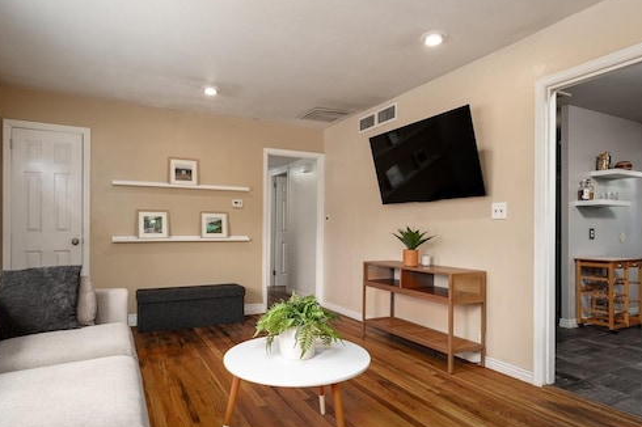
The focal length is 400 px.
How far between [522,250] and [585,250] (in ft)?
7.90

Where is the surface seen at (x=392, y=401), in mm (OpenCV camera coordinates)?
(425, 1129, 2346)

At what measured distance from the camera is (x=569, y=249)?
4.50 m

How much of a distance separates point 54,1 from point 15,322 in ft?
6.06

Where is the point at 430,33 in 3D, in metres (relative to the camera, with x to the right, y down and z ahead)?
(0.73, -1.20, 2.73)

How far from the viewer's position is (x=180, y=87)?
3.69m

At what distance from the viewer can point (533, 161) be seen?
8.95 ft

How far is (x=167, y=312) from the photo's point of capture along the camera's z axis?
3.92m

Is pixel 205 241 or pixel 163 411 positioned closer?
pixel 163 411

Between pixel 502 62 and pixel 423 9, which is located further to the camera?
pixel 502 62

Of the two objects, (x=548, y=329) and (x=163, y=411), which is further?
(x=548, y=329)

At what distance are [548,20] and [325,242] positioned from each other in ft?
10.8

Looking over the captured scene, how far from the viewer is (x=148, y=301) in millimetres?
3845

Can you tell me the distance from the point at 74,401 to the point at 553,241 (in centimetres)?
280

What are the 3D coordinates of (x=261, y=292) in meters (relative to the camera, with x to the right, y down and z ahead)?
(-0.74, 0.98, 4.81)

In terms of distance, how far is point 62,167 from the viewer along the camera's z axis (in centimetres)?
389

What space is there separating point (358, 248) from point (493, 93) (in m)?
2.13

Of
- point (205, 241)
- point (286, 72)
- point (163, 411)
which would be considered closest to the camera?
point (163, 411)

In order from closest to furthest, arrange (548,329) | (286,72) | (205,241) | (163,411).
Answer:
1. (163,411)
2. (548,329)
3. (286,72)
4. (205,241)

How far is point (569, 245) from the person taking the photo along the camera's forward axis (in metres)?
4.50

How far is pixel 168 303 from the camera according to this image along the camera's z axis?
3932 millimetres

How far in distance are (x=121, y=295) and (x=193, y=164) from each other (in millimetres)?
2213

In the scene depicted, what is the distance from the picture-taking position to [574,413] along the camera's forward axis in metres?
2.26
